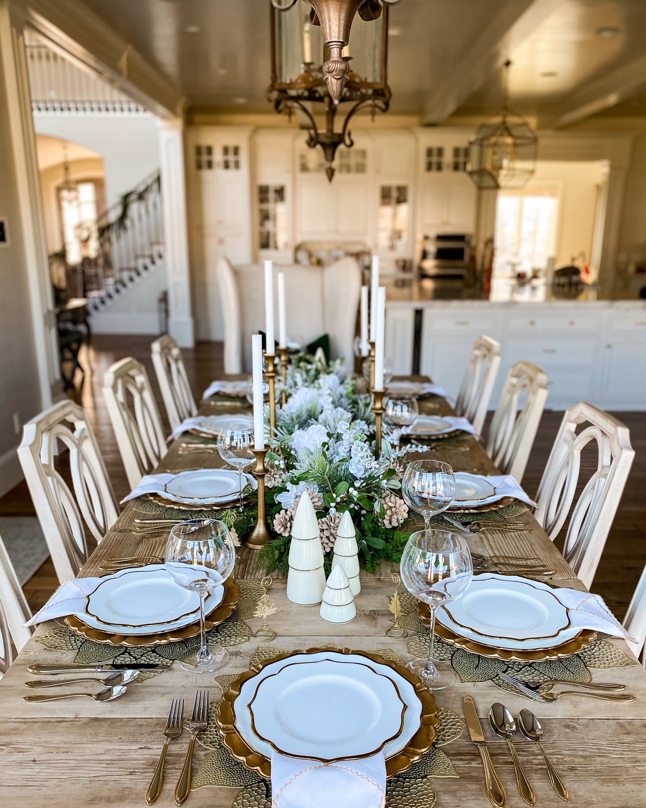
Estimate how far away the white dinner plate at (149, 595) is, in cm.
113.1
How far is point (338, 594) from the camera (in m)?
1.099
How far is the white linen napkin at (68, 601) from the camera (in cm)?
113.3
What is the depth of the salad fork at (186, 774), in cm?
85.3
